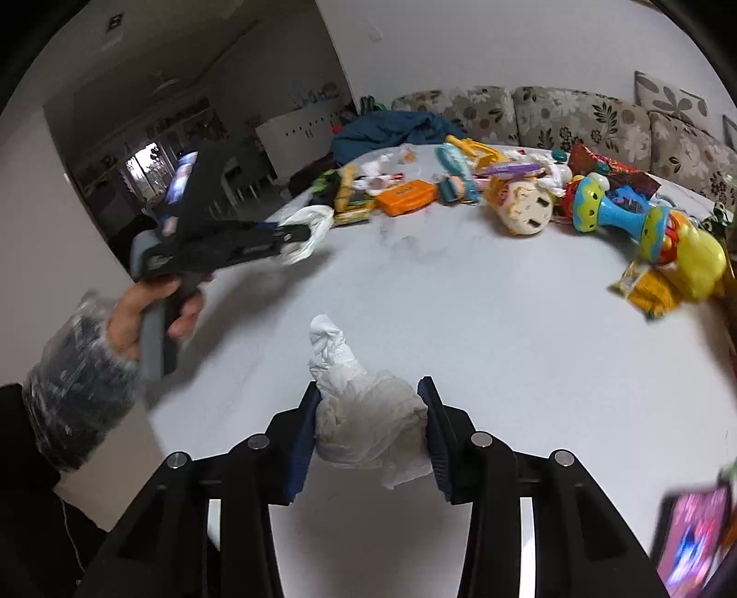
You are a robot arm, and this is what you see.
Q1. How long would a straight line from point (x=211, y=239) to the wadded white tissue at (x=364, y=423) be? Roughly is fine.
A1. Best guess: 163 mm.

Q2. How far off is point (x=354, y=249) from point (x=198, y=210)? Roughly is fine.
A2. Approximately 204 mm.

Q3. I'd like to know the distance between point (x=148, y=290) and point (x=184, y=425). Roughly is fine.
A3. Just about 153 mm.

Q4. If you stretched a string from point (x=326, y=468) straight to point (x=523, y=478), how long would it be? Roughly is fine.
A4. About 140 mm, straight-line.

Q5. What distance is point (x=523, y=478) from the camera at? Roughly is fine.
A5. Approximately 64 mm.

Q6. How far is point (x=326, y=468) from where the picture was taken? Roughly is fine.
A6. The depth is 170 mm.

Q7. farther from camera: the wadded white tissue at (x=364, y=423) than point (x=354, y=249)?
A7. no

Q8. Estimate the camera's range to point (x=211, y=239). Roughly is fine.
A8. Point (x=211, y=239) sits about 175 mm away.

